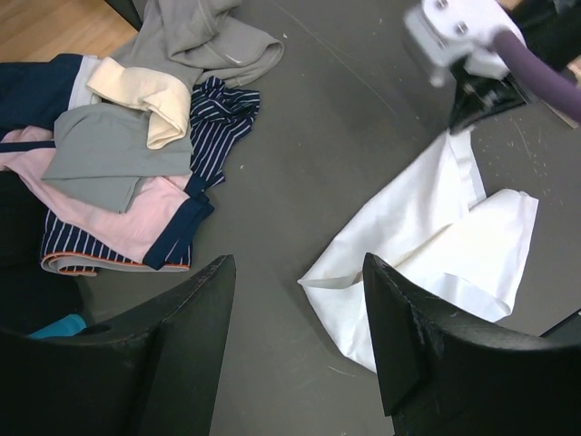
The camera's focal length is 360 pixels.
forward reach from the jaw tips to the cloth at pixel x=152, y=91: 21 centimetres.
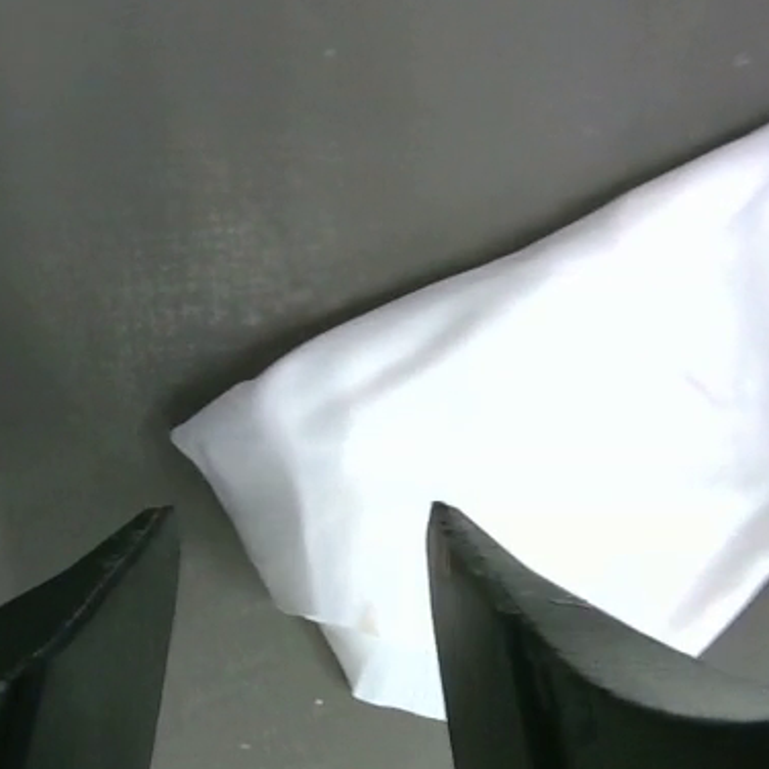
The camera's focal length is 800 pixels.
forward reach from the jaw tips to the white cloth at pixel x=622, y=393: 8 centimetres.
